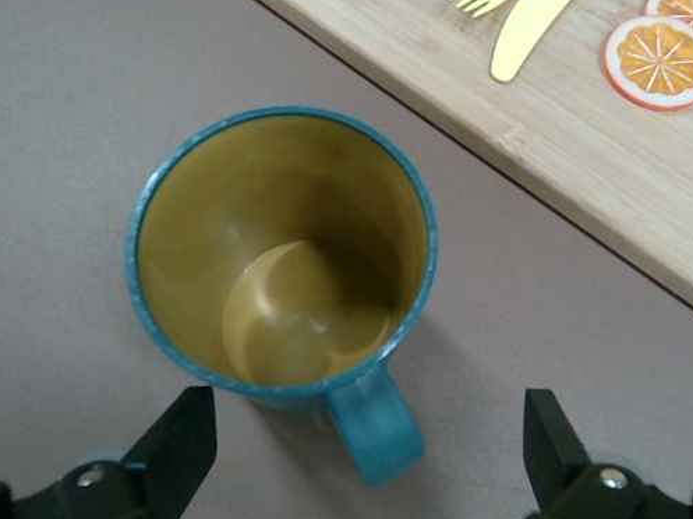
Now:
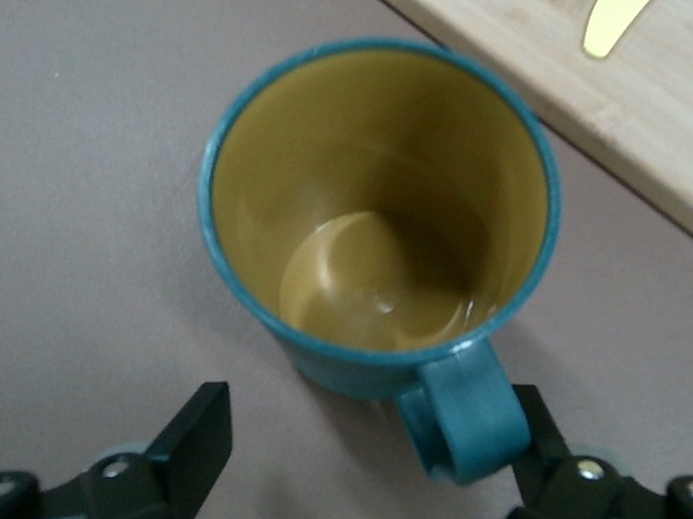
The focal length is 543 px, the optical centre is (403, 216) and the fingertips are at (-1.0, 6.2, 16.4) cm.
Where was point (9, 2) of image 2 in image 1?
out of view
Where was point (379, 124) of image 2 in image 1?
[292, 172]
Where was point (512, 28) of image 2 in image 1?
[425, 58]
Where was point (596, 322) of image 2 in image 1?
[510, 325]
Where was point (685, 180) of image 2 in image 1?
[584, 191]
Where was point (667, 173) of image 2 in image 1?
[568, 186]
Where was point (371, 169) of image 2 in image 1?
[295, 207]
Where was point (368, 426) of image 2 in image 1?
[315, 433]
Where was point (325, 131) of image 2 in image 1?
[243, 185]
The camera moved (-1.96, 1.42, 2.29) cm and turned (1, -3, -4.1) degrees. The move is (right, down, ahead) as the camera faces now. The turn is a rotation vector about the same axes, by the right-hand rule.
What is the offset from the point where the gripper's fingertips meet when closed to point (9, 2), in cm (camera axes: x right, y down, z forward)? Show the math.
Match in image 1: out of view, so can't triangulate
Depth: about 26.4 cm
Right of the camera: about -19.4 cm
Down from the camera: about -10.6 cm
From the fingertips = (right, down, depth) - fingertips = (-19.4, -10.6, 26.4) - (-1.0, 6.2, 16.4) = (-18.4, -16.8, 10.0) cm
Between the fingers? no
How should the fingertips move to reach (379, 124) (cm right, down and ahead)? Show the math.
Match in image 1: (292, 172)
Lens distortion: small
With the camera's turn undone = (292, 172) rotated by (-1, 3, 4.1) degrees = (324, 175)
Shift in x = 324 - 379 = -55 px
Pixels from centre = 324 - 403 = -79 px
Depth = (focal length * move right - pixels from centre * move ahead) / shift = (543 * (-1.96) - (-79) * 2.29) / (-55) = (-1064.28 - (-180.91)) / (-55) = -883.37 / (-55) = 16.1 cm
Right of the camera = (x - centre x) * depth / focal length = (379 - 403) * 16.1 / 543 = -0.7 cm
Down from the camera = (y - centre y) * depth / focal length = (124 - 216) * 16.1 / 543 = -2.7 cm
From the fingertips = (right, down, depth) - fingertips = (-0.7, -2.7, 16.1) - (-1.0, 6.2, 16.4) = (0.3, -8.9, -0.3) cm
Between the fingers? no
